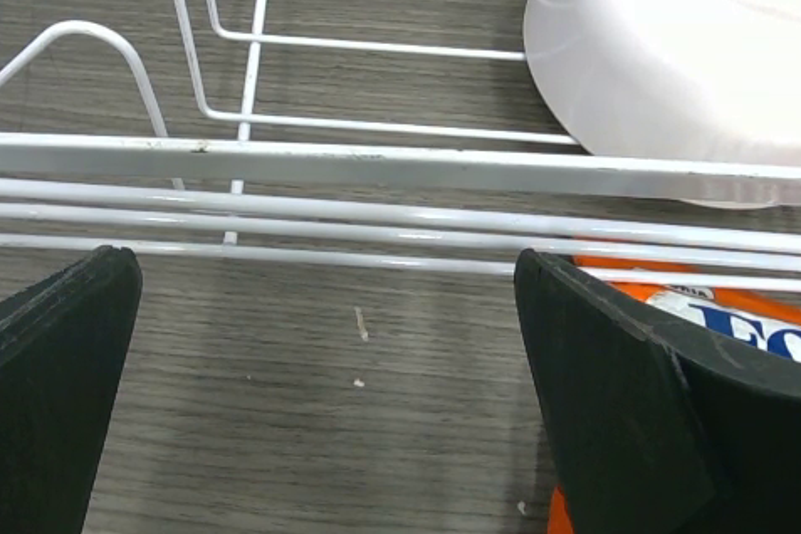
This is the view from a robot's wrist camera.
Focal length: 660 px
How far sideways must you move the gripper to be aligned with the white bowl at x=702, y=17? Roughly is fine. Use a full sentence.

The left-right offset of the white bowl at x=702, y=17 with respect to the end effector is 10cm right.

